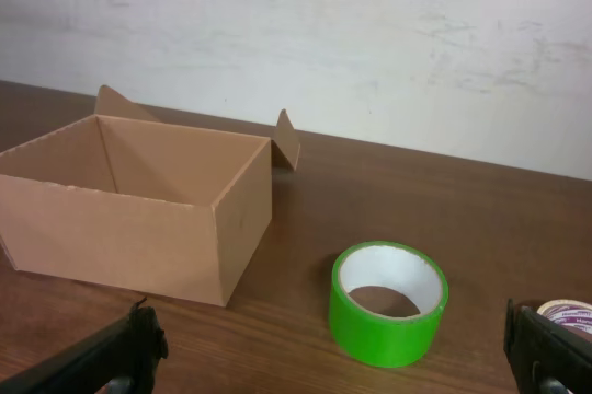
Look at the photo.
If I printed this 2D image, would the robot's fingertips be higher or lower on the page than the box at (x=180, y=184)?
Lower.
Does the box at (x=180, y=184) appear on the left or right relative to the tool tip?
Left.
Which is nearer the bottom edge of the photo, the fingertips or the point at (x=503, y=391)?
The point at (x=503, y=391).
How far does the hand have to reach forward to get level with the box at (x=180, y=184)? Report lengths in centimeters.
Around 29.8 centimeters.
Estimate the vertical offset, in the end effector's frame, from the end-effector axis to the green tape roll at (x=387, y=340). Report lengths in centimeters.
Down 12.4 centimeters.
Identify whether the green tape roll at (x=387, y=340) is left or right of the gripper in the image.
Right.
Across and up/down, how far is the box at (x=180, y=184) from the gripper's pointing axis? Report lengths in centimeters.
Left 17.9 centimeters, down 8.4 centimeters.
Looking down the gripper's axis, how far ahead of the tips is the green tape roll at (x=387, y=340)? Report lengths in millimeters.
Around 111 millimeters.
